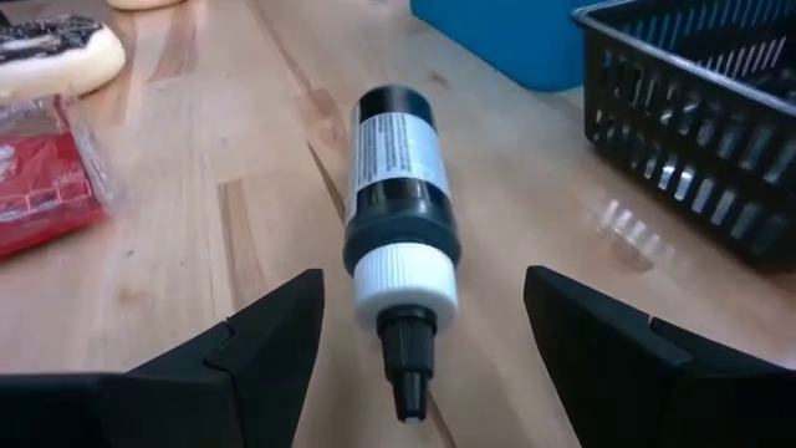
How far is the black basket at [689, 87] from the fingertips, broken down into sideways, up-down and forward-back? right: 0.076 m, then up: 0.051 m, then forward: 0.029 m
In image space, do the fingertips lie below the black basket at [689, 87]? yes
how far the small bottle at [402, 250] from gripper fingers 0.016 m
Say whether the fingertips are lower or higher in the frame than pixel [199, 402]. higher
